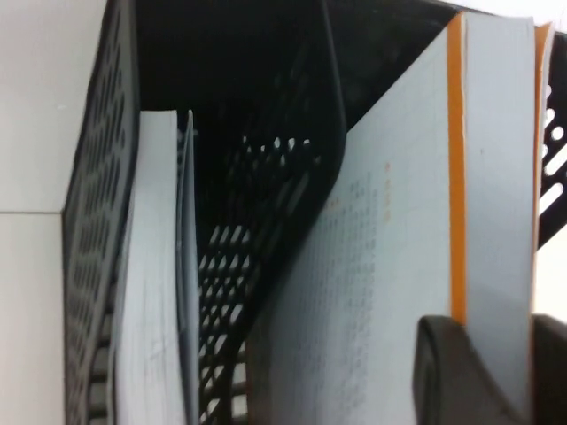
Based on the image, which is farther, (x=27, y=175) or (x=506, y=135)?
(x=27, y=175)

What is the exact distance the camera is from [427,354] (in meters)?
0.098

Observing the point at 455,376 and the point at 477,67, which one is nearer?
the point at 455,376

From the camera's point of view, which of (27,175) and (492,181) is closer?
(492,181)

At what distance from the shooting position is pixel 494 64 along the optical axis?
117mm

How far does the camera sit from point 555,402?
10.0 centimetres

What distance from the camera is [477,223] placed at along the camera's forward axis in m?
0.113

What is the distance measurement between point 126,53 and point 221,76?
126mm

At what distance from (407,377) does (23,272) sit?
1.223 ft

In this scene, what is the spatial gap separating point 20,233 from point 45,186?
5.1 centimetres

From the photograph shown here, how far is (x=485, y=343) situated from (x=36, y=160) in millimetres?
351

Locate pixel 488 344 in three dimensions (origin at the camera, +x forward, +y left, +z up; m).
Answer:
(0.109, -0.042, -0.025)

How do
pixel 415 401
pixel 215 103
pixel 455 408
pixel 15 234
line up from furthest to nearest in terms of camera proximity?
1. pixel 15 234
2. pixel 215 103
3. pixel 415 401
4. pixel 455 408

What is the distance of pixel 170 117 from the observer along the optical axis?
16.0cm

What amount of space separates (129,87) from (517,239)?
114mm

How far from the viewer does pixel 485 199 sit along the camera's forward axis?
114mm

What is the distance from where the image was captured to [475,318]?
0.111 metres

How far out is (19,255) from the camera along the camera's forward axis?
0.427 m

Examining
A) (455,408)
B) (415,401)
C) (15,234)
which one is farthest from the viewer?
(15,234)

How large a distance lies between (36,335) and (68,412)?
0.082 metres

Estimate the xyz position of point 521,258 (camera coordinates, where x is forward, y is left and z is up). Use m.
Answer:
(0.112, -0.050, -0.008)

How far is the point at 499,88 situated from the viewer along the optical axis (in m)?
0.117

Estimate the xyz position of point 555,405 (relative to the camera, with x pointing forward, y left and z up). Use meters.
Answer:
(0.100, -0.051, -0.035)
